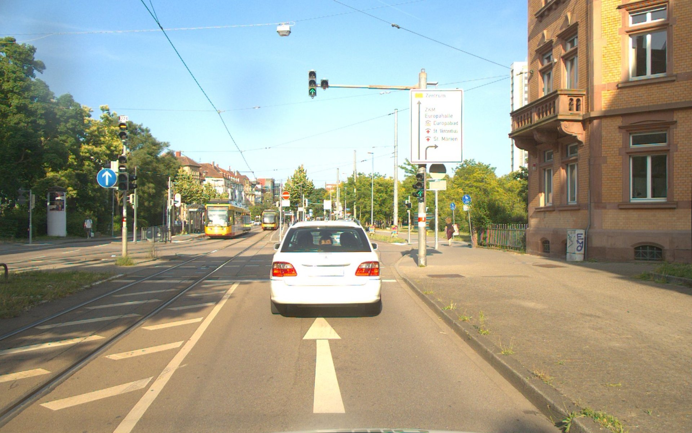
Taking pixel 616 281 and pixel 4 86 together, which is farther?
pixel 4 86

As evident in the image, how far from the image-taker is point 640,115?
18397 millimetres

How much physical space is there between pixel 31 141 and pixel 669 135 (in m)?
35.6

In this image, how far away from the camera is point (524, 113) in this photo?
2287 centimetres

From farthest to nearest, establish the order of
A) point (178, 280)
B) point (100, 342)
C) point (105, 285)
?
point (178, 280) → point (105, 285) → point (100, 342)

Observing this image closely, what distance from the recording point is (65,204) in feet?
159

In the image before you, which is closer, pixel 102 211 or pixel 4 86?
pixel 4 86

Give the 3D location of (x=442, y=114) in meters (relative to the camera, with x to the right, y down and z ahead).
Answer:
(3.07, -3.20, 19.77)

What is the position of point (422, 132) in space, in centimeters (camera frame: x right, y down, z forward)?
(240, -260, 1977)

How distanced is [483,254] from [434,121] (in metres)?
7.61

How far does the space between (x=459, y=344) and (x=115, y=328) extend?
4.91 meters

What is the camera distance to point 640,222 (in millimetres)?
18378

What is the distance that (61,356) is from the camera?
6.63 m

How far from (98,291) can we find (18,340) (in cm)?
507

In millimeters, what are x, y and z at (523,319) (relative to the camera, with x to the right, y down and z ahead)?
(2456, 1455, 8319)

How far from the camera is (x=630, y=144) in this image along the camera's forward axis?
18.7 metres

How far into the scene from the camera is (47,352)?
682 cm

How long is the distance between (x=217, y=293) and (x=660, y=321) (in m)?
8.22

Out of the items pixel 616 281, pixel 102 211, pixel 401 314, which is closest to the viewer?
pixel 401 314

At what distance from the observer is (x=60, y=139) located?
37.7 m

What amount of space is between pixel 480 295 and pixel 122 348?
253 inches

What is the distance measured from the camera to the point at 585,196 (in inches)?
784

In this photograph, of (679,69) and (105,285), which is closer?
(105,285)
